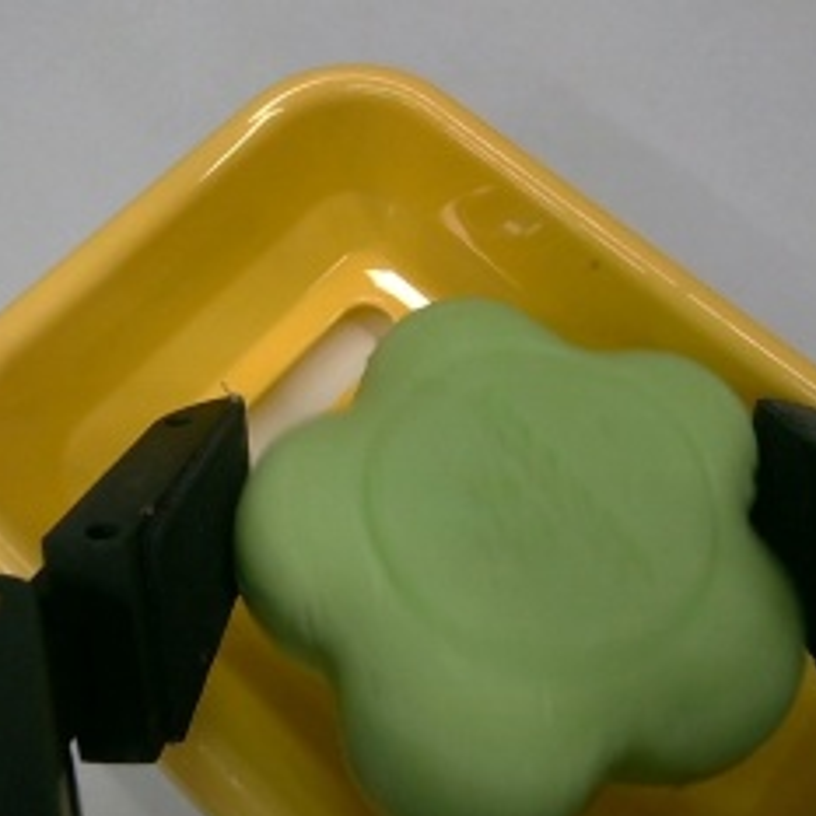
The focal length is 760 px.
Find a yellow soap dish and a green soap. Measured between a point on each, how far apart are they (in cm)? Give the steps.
Yellow soap dish: at (355, 204), depth ~ 13.3 cm
Green soap: at (509, 569), depth ~ 8.4 cm
Offset across the image ~ 5.8 cm
Depth offset = 13.3 - 8.4 = 4.9 cm
Total distance = sqrt(offset across the image**2 + depth offset**2) = sqrt(5.8**2 + 4.9**2) = 7.6 cm
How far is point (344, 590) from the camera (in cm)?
8.5
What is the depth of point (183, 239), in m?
0.115
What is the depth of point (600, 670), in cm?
8.1
